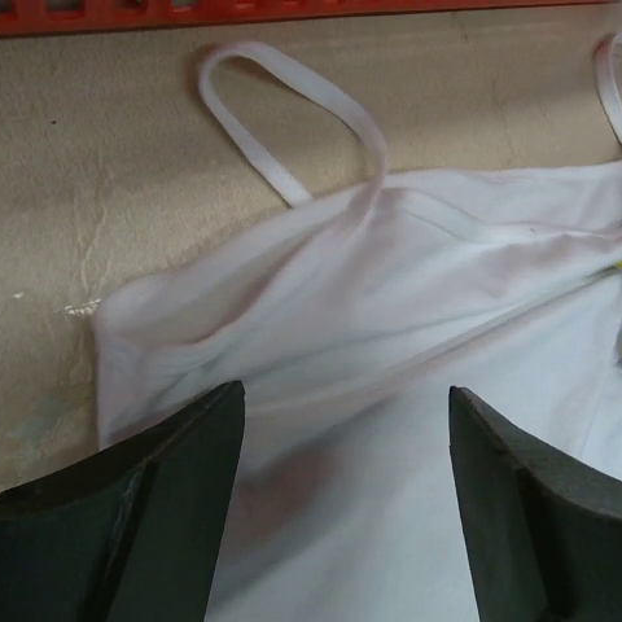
1. Left or right of the claw is the fabric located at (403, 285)? Answer in a sentence.
The side of the gripper that the fabric is on is the right.
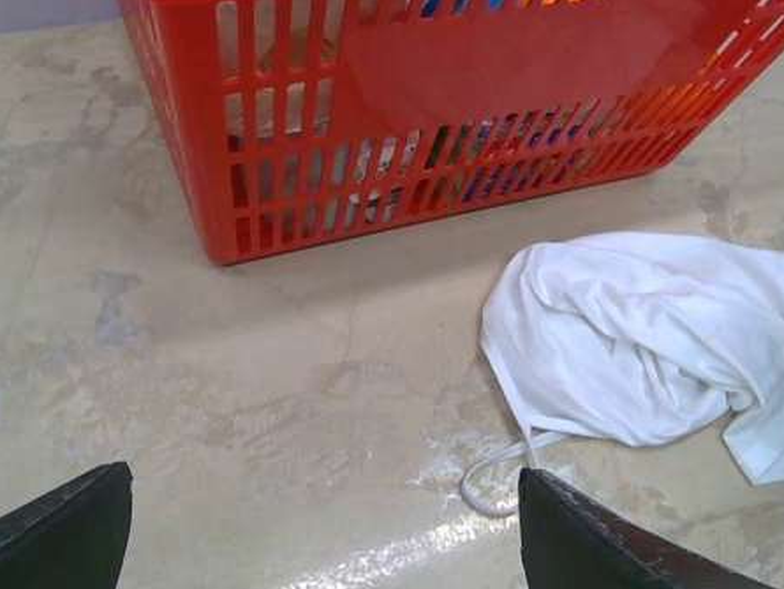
2. Left or right of the claw is the cloth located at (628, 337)? Answer in a sentence.
The side of the gripper that the cloth is on is the right.
